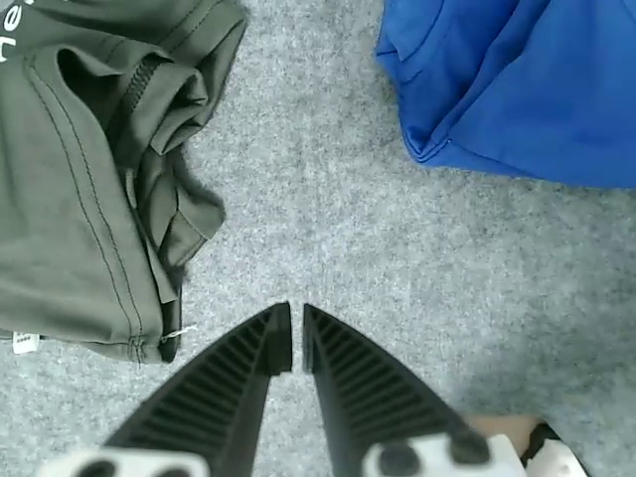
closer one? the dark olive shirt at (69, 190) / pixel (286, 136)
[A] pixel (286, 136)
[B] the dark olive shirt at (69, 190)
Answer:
[B] the dark olive shirt at (69, 190)
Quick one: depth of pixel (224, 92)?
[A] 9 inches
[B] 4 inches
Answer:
[A] 9 inches
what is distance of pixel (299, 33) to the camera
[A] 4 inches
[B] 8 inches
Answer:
[B] 8 inches
